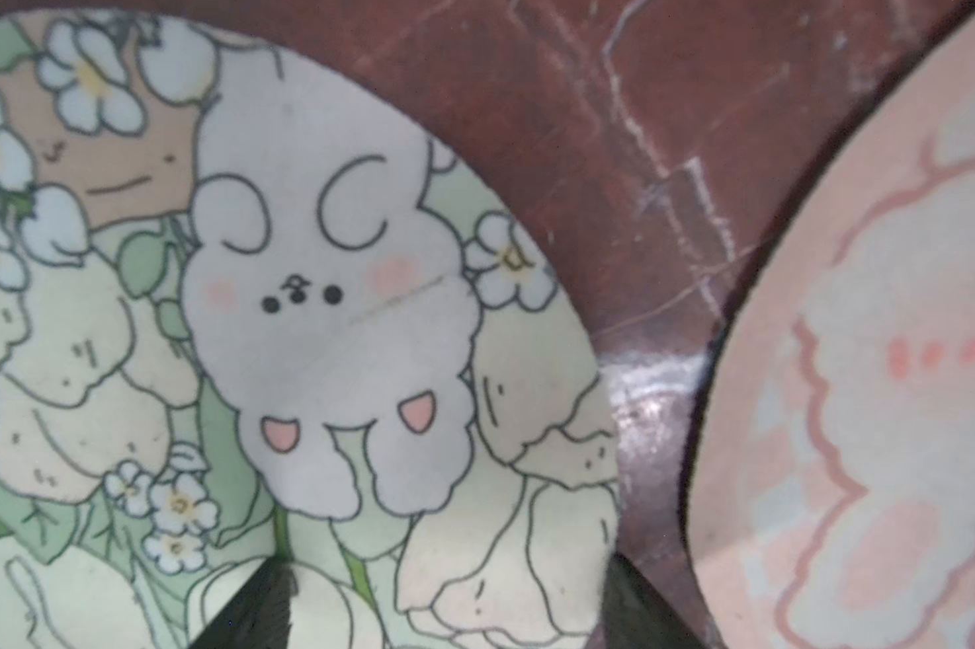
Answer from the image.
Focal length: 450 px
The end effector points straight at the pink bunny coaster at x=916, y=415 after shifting 84 mm right and 39 mm up.
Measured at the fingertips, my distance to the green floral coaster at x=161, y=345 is 71 mm.
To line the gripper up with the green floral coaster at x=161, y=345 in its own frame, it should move 52 mm left and 48 mm up.
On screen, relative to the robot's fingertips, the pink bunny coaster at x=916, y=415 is higher.
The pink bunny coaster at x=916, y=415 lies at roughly 79 mm from the camera.
